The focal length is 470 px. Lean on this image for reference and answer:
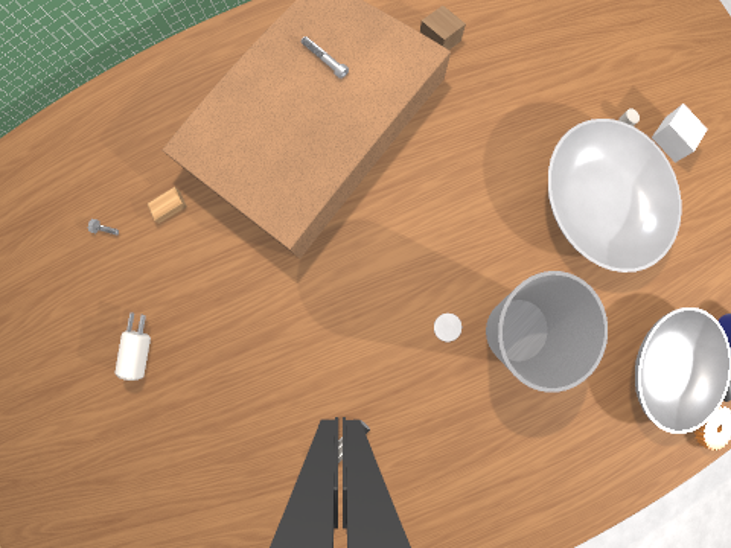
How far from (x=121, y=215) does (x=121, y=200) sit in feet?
0.054

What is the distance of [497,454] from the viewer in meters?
0.404

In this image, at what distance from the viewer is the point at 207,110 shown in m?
0.390

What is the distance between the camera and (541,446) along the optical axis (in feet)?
1.322

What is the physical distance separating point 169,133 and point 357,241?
22.7 cm

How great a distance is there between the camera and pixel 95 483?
0.407 meters

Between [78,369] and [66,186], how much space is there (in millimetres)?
201

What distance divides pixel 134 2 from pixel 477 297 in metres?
0.544

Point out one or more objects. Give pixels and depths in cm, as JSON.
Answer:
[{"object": "bowl", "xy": [614, 195], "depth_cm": 42.3}, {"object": "plug", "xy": [133, 352], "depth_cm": 39.0}, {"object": "block", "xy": [166, 204], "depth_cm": 42.1}, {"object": "cup", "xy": [549, 331], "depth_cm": 40.8}, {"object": "box", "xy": [308, 116], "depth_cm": 38.6}, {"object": "coin", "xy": [448, 328], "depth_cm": 41.6}]

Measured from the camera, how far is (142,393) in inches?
16.43

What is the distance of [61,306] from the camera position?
429 mm

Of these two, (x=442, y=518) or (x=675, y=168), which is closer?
(x=442, y=518)

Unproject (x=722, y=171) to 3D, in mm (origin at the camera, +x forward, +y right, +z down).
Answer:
(427, 412, -117)

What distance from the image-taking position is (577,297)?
34.4 centimetres

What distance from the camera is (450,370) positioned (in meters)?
0.413

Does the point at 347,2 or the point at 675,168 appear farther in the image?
the point at 675,168

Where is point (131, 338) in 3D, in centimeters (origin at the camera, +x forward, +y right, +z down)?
(38.9, -21.1, 5.9)
